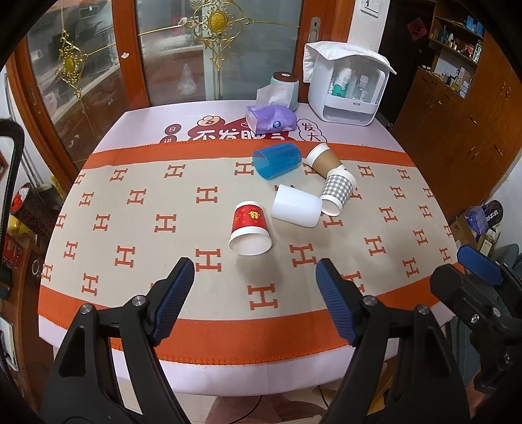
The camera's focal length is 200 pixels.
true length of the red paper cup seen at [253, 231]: 10 centimetres
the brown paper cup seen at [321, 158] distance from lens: 46 centimetres
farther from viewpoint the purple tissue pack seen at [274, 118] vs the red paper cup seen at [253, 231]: the purple tissue pack
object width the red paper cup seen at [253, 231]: 6 centimetres
